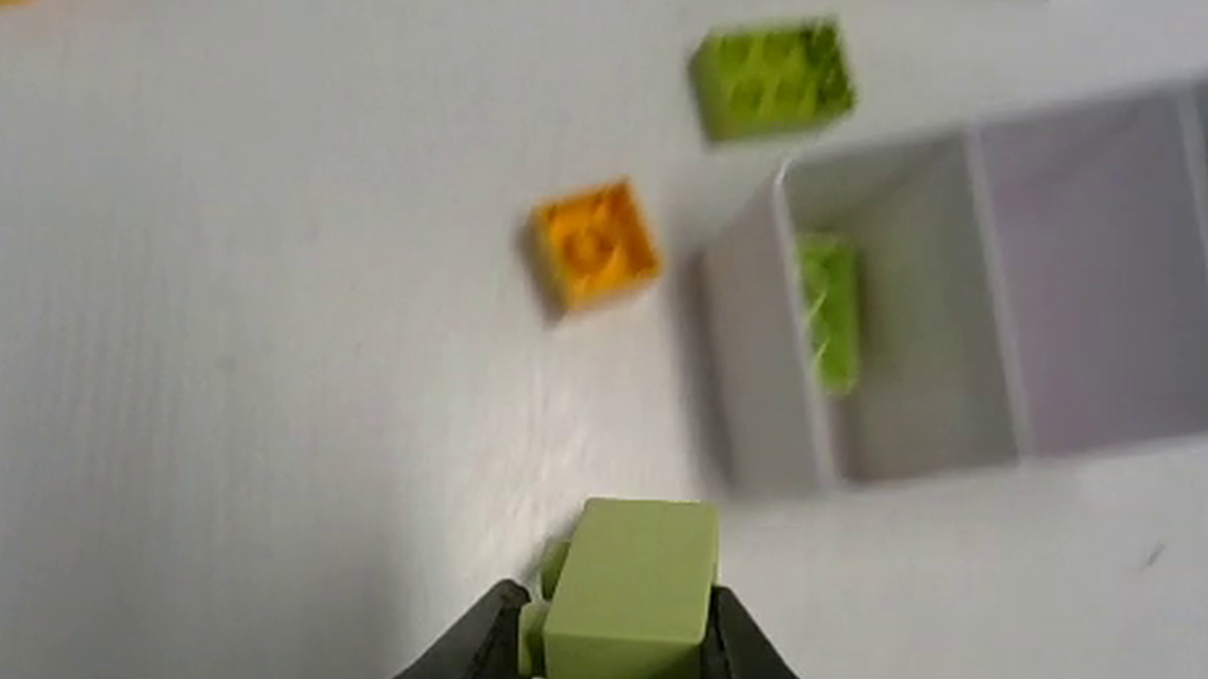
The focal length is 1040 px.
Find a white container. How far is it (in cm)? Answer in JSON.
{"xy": [1188, 256], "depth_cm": 26.8}
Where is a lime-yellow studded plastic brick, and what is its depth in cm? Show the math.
Pixel: (767, 77)
Endpoints: (695, 89), (846, 70)
Size in the image = √((846 - 695)² + (89 - 70)²) = 152 px
Actual size ≈ 5.1 cm
Distance from the camera = focal length · actual size / size in the image = 1040 · 5.1 / 152 = 34.9 cm
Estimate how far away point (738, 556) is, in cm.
34.0
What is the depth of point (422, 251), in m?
0.320
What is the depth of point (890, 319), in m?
0.316
